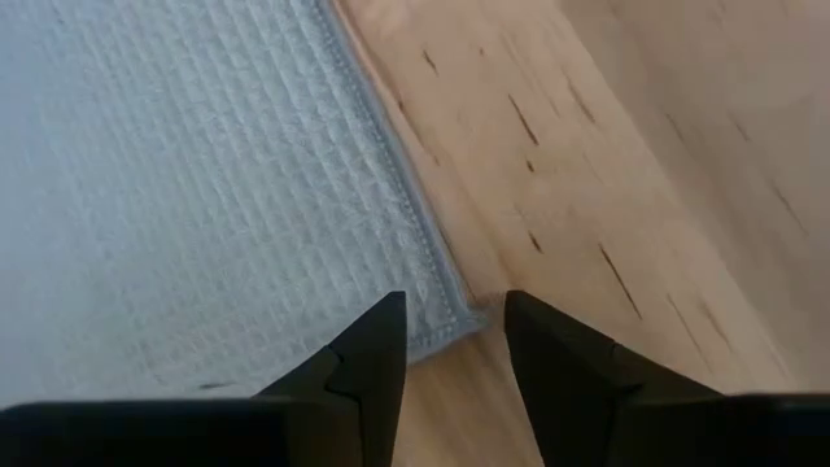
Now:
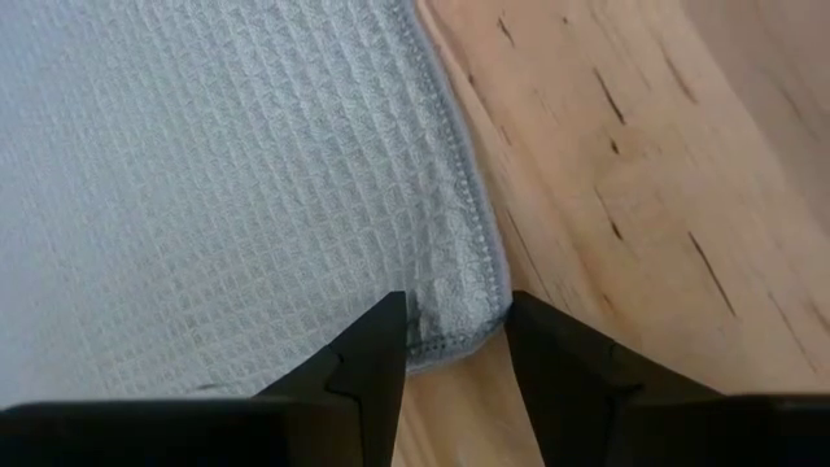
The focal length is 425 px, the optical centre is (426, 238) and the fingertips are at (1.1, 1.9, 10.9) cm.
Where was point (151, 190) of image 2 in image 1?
[99, 214]
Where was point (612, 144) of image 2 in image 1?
[528, 164]
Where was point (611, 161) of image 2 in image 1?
[528, 179]
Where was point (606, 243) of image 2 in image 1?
[527, 253]
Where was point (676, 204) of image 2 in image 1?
[585, 216]
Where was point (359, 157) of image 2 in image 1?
[301, 179]
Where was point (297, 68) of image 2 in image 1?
[240, 95]
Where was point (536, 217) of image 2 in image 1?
[463, 232]
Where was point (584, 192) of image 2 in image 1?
[506, 209]
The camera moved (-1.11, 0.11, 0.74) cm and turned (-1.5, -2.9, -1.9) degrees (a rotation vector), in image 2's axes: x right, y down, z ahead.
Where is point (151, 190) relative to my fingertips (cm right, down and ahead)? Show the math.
Match in image 1: (99, 214)
Lens distortion: small, but the parallax is too slight for a reliable depth
Estimated depth: about 15.8 cm
Right of the camera: about -10.4 cm
Down from the camera: about -1.8 cm
Offset = (right, down, depth) - fingertips = (-10.4, -1.8, 15.8) - (1.1, 1.9, 10.9) = (-11.5, -3.7, 4.9) cm
Is that point where the fingertips would close? no
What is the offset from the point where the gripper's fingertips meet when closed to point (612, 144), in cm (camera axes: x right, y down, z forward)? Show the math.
Match in image 1: (528, 164)
Lens distortion: small
Without the rotation = (528, 164) rotated by (1.5, 2.9, 1.9) degrees = (554, 155)
Disparity in x = 554 - 612 = -58 px
Pixels from centre = 554 - 426 = 128 px
Depth = (focal length * move right - pixels from centre * move ahead) / disparity = (425 * (-1.11) - 128 * 0.74) / (-58) = (-471.75 - 94.72) / (-58) = -566.47 / (-58) = 9.8 cm
Right of the camera = (x - centre x) * depth / focal length = (612 - 426) * 9.8 / 425 = 4.3 cm
Down from the camera = (y - centre y) * depth / focal length = (144 - 238) * 9.8 / 425 = -2.2 cm
Offset = (right, down, depth) - fingertips = (4.3, -2.2, 9.8) - (1.1, 1.9, 10.9) = (3.2, -4.1, -1.1) cm
Is that point where the fingertips would close? no
